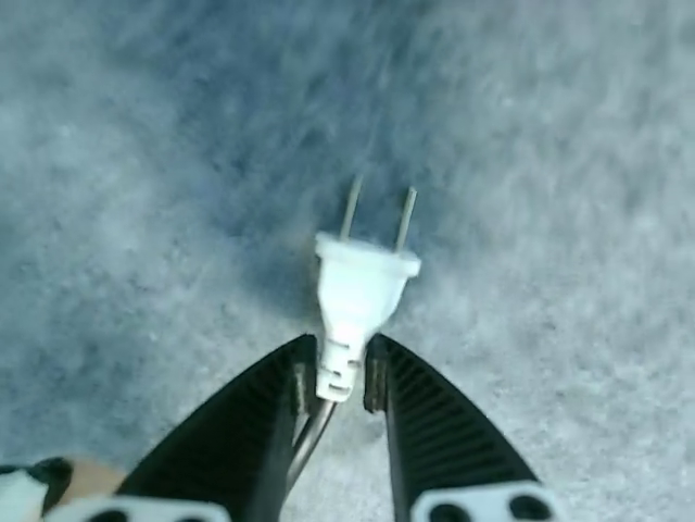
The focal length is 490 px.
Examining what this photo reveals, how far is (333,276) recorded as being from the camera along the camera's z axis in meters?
0.120

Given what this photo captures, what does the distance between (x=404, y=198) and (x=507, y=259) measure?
0.035 m

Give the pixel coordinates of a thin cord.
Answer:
(310, 436)

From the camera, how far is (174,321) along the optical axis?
142 millimetres

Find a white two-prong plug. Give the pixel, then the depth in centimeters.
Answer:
(364, 285), 12.0 centimeters

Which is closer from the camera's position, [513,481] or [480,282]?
[513,481]

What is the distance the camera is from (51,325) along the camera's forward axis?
5.55 inches

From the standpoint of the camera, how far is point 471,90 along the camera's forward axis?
121 mm

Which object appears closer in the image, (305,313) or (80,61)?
(80,61)

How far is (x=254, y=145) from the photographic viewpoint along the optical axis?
0.125 metres

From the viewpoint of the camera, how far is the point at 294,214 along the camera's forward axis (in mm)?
132

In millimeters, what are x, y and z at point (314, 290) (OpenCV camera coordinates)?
(-14, 8, 141)

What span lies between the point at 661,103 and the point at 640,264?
0.044 meters

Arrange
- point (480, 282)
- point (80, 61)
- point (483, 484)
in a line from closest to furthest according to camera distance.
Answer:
point (483, 484)
point (80, 61)
point (480, 282)

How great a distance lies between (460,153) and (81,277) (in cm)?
10.8

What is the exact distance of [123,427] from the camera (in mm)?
154

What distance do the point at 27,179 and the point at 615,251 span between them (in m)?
0.159

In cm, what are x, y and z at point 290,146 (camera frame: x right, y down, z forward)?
(-1.8, -2.9, 12.5)

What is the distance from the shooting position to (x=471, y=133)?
12.5 cm
